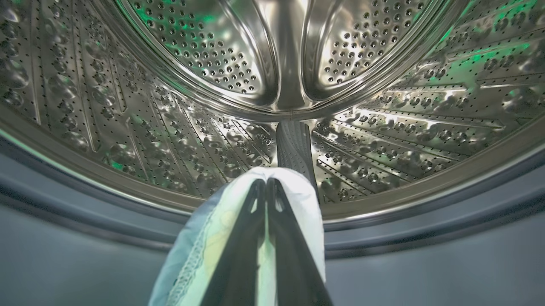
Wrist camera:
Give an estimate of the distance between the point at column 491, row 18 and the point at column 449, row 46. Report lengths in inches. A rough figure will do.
2 inches
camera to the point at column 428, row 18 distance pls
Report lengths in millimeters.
277 millimeters
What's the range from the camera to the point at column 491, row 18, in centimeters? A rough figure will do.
22 centimeters
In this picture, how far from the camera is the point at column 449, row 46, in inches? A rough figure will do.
10 inches
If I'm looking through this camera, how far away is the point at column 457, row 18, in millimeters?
254 millimeters
